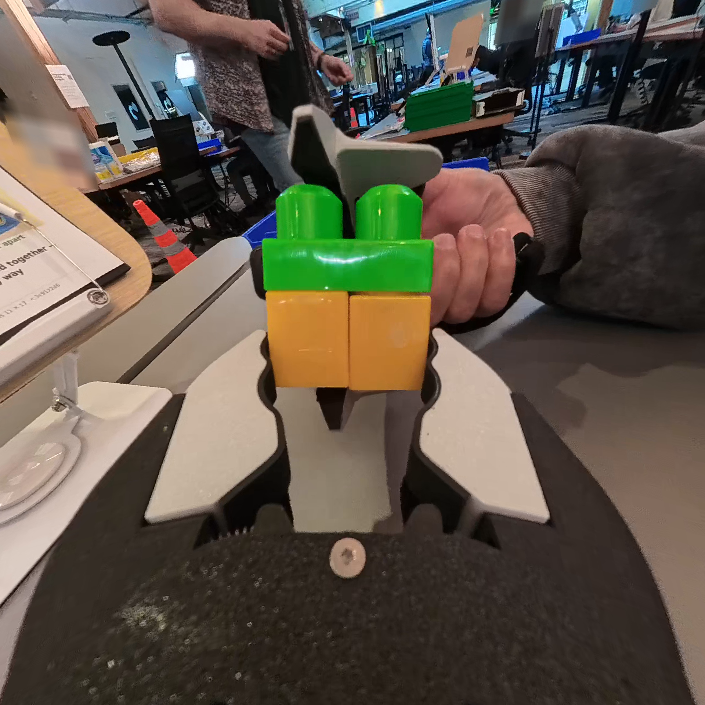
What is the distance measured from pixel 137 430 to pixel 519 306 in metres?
0.41

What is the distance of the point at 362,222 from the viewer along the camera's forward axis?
11.7 centimetres

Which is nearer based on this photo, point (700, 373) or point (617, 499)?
point (617, 499)

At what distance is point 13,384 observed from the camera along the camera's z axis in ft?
0.61

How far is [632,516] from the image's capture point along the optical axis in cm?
16.6

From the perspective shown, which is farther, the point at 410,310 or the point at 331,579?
the point at 410,310

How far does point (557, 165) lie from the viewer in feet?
0.71

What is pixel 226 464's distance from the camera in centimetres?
6.8

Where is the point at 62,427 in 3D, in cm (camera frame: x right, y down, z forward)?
(-30.2, 7.9, 30.9)

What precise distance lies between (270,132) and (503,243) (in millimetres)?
1426

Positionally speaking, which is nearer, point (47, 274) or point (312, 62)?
point (47, 274)

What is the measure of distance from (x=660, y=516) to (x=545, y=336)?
0.16 m

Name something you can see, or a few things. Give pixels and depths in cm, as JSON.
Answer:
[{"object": "green two-stud block", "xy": [347, 267], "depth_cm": 11.0}, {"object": "person", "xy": [248, 76], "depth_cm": 109.9}, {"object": "stand", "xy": [66, 378], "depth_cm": 28.0}, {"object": "grey table", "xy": [610, 438], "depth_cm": 20.0}, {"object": "orange cone", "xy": [164, 236], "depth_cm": 158.4}]

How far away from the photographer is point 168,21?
970mm

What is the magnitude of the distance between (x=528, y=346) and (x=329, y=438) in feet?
0.66

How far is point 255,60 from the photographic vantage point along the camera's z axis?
1081 mm

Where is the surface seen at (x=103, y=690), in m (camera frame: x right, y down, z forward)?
(-0.031, 0.042, 0.037)

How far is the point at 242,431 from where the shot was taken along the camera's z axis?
76 millimetres
